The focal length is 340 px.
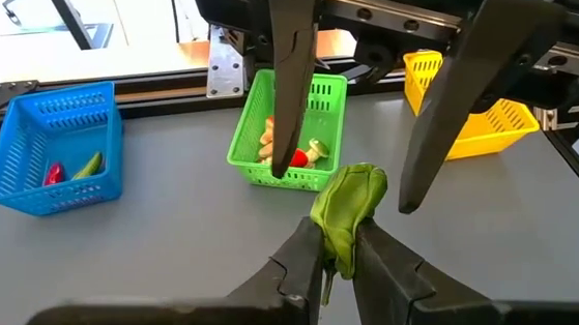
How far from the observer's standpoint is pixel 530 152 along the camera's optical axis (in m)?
0.41

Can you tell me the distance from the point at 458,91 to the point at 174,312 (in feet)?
0.36

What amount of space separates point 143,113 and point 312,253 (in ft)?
1.46

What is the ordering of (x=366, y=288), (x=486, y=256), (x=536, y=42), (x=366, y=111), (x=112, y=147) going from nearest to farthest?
(x=366, y=288), (x=536, y=42), (x=486, y=256), (x=112, y=147), (x=366, y=111)

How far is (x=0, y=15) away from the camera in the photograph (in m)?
2.37

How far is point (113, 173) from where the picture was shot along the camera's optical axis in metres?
0.36

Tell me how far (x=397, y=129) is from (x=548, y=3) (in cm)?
33.9

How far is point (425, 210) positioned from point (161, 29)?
2.23 m

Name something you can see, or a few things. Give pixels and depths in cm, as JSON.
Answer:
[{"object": "green basket", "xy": [326, 115], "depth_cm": 44.4}, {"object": "blue basket", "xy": [51, 152], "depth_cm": 42.9}]

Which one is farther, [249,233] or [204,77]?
[204,77]

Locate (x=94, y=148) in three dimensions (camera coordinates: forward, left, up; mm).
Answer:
(429, 241, 17)

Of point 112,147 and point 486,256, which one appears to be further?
point 112,147

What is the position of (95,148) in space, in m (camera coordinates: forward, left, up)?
(0.428, 0.239, 0.017)

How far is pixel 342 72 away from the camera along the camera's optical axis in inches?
18.91

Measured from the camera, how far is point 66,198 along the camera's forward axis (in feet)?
1.17

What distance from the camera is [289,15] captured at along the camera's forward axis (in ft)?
0.39

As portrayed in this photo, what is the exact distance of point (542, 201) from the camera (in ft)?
1.18

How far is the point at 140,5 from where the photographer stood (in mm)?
2345
